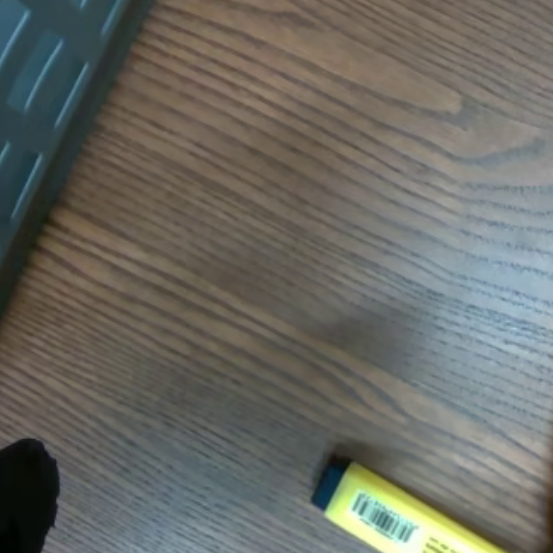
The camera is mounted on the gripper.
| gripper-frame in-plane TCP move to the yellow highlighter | Right by 0 centimeters; down by 11 centimeters |
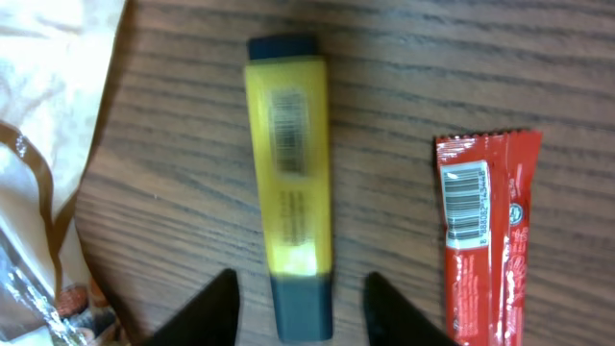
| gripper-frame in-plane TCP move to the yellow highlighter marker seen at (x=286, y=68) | Left by 0 centimeters; up by 6 centimeters |
